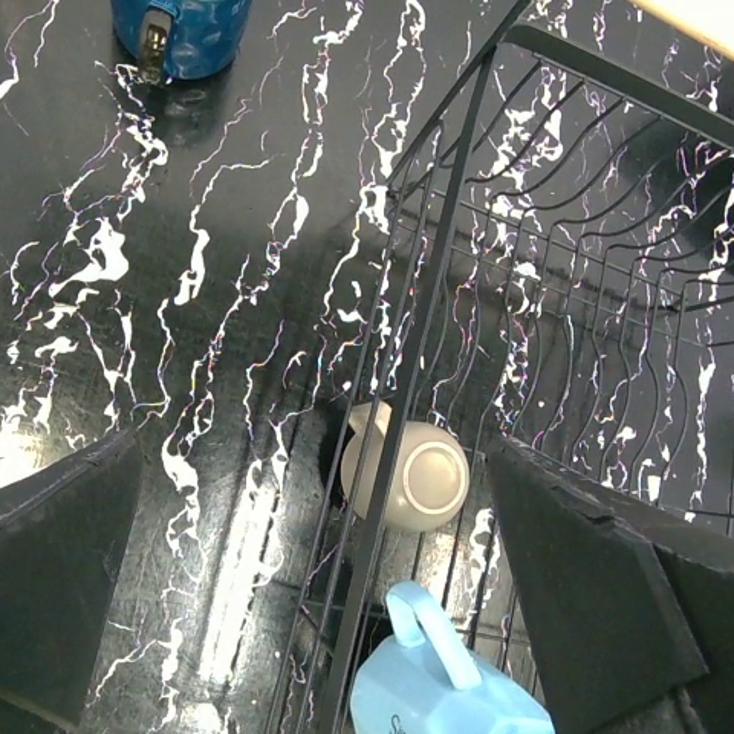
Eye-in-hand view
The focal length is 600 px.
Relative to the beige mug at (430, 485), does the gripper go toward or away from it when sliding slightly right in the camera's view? toward
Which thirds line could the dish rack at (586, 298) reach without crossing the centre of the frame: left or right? right
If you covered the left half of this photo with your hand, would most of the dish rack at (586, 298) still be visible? yes
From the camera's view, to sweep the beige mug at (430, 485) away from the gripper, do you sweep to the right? yes
